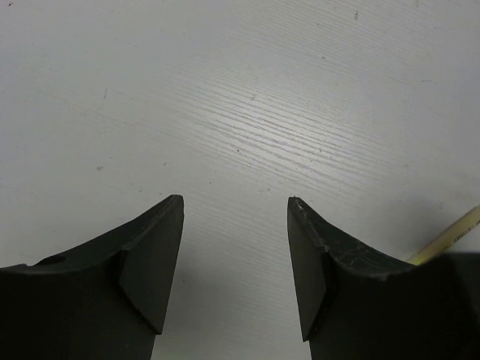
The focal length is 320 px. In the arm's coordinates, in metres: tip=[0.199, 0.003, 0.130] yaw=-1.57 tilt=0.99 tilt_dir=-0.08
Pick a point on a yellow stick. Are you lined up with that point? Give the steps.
Yellow stick: pixel (467, 223)
Going straight down, the gripper lands at: (222, 202)
Gap right in the picture: about 0.218 m
Gap up in the picture: about -0.018 m
Picture right, in the arm's axes = (cos(yaw), sin(yaw)) = (cos(-1.57), sin(-1.57)) = (0.001, -1.000)
Picture up, in the arm's axes = (-sin(yaw), cos(yaw)) = (1.000, 0.001)
Move = gap right * picture right + gap up * picture up = 0.218 * (0.001, -1.000) + (-0.018) * (1.000, 0.001) = (-0.018, -0.218) m
Goal = tip + move = (0.199, 0.003) + (-0.018, -0.218) = (0.181, -0.215) m
Distance to move = sqrt((-0.018)^2 + (-0.218)^2) = 0.219 m
Lined up (within 0.02 m)? 0.219 >= 0.02, so no
